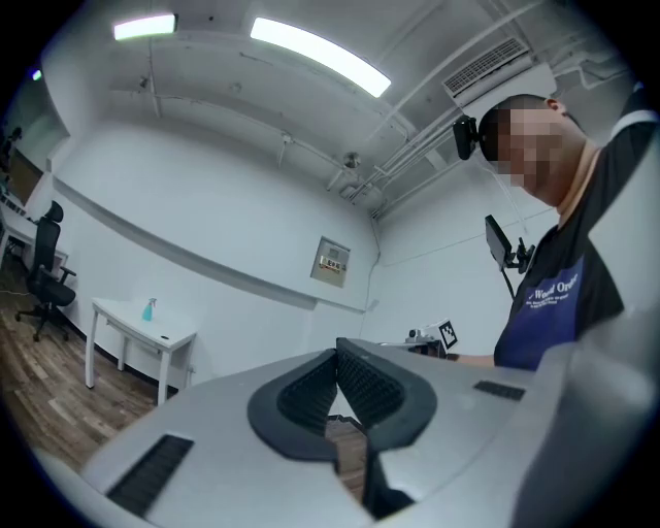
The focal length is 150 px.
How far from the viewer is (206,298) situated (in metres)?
1.318

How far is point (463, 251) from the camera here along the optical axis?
1.223m

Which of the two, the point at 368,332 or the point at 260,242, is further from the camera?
the point at 368,332

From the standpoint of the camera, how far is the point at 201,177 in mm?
1361

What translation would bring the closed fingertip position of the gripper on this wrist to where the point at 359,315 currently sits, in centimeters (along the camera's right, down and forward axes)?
(35.5, 65.7, 191.7)

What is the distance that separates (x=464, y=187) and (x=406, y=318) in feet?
5.303

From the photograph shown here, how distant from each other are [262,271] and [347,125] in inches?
77.94

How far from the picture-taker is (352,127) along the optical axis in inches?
60.76

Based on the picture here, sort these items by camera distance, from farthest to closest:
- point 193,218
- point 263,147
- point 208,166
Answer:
point 263,147, point 208,166, point 193,218

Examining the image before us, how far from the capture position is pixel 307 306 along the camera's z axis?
6.035ft

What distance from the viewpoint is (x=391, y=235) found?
2.258 metres

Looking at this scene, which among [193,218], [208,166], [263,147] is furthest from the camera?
[263,147]

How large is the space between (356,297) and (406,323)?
730 millimetres

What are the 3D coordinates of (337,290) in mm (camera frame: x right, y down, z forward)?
(65, 346, 1917)

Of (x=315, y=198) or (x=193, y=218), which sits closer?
(x=193, y=218)

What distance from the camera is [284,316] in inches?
66.02

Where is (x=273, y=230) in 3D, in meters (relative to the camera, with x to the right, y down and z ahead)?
(-0.665, -0.364, 1.687)

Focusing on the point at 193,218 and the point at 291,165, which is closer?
the point at 193,218

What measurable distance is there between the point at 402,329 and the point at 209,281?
6.869 feet

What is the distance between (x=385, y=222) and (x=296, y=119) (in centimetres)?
199.6

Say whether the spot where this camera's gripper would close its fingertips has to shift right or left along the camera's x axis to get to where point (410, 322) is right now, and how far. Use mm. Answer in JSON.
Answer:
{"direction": "right", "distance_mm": 805}

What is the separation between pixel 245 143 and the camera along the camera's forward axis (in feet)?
5.661

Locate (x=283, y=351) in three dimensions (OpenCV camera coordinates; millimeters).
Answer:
(-551, 992, 1564)

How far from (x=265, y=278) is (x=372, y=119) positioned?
2172 mm

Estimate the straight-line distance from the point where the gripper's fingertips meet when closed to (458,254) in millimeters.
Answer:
1670

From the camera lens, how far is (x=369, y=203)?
7.893 ft

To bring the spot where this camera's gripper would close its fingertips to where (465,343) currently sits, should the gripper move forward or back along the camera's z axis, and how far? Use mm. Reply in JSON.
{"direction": "forward", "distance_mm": 811}
